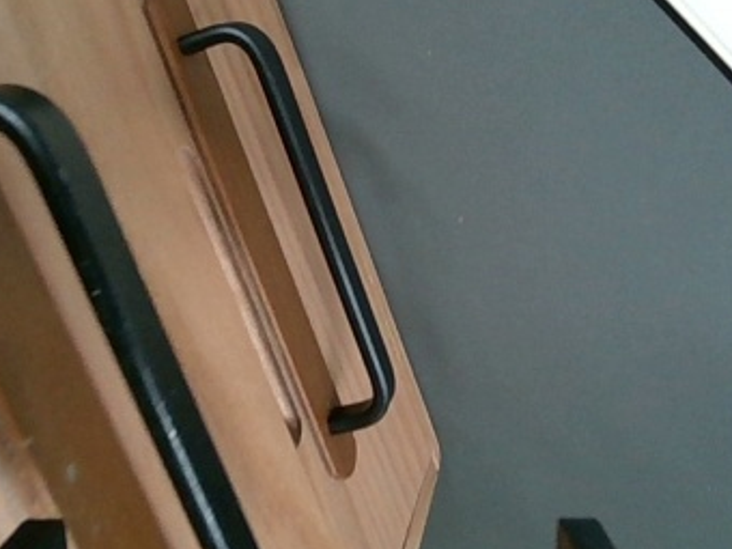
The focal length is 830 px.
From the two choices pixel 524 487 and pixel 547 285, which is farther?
pixel 524 487

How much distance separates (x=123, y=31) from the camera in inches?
10.60

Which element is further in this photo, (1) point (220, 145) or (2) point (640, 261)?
(2) point (640, 261)

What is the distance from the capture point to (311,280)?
0.367 metres

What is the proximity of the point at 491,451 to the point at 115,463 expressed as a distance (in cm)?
32.4

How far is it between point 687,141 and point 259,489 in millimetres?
264

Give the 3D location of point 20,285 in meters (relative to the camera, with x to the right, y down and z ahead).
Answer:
(-0.078, 0.002, 0.186)

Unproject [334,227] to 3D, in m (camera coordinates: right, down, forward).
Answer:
(-0.012, -0.018, 0.316)

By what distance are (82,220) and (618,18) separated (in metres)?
0.303

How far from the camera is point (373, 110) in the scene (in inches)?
16.96

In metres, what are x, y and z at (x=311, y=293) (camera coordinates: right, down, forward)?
(-0.024, 0.008, 0.362)

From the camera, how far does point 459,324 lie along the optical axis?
0.465m

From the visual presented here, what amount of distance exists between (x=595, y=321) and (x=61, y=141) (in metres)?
0.338

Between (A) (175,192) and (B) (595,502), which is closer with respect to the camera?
(A) (175,192)

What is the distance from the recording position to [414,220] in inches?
17.65

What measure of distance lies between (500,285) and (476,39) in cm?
13.0

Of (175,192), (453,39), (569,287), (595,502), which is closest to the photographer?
(175,192)

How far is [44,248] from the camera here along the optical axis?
196 millimetres

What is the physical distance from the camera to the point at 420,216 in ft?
1.464

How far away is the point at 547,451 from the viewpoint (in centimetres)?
48.1

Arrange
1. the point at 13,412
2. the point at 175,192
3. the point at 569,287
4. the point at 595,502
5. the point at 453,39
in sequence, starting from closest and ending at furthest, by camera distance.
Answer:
1. the point at 13,412
2. the point at 175,192
3. the point at 453,39
4. the point at 569,287
5. the point at 595,502

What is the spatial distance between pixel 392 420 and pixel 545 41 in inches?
7.98

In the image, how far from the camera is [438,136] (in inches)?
16.83
